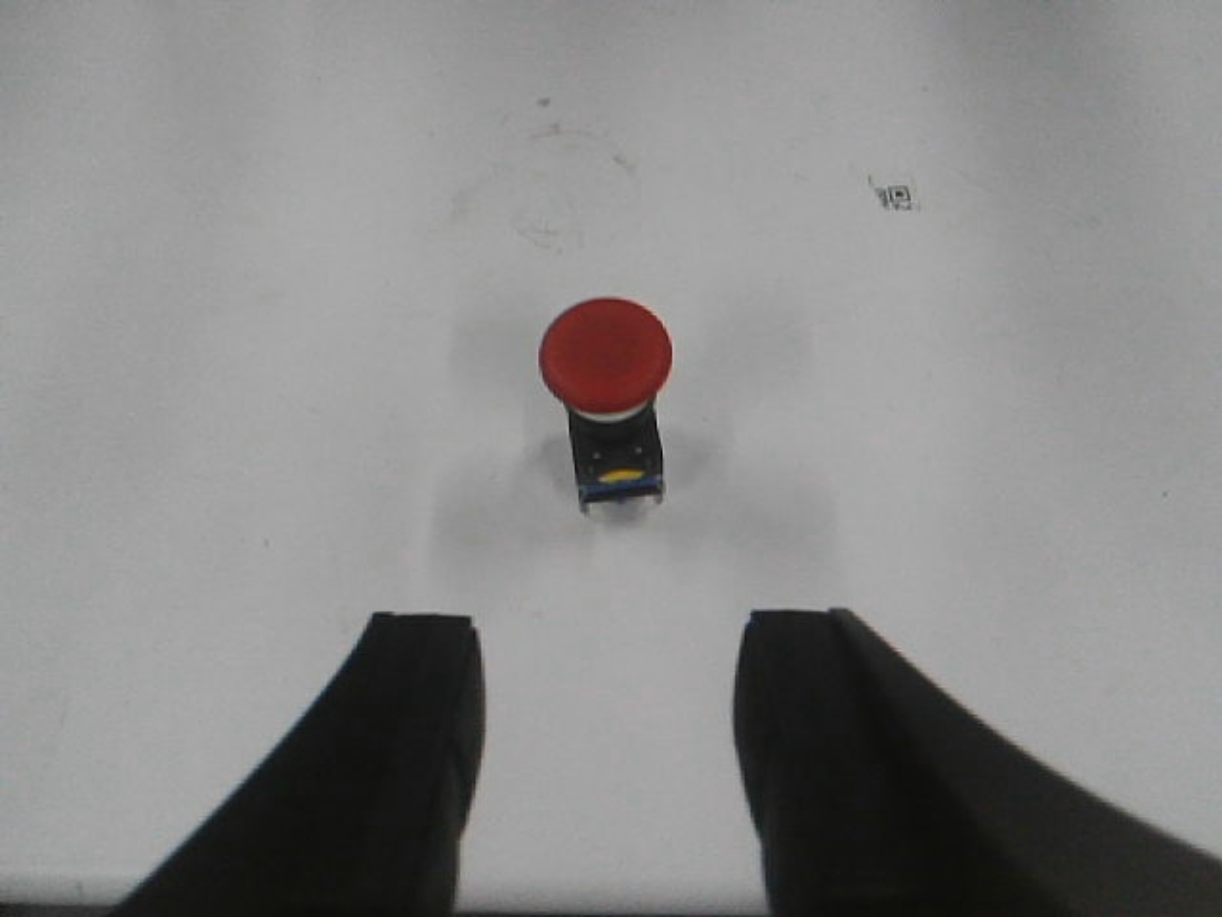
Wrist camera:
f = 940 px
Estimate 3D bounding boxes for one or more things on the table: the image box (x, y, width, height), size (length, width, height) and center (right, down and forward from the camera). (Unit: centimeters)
1. small bottle with red cap: [538, 298, 134, 214]; [4.0, 3.6, 7.6]; [0.0, -1.2, 30.4] cm

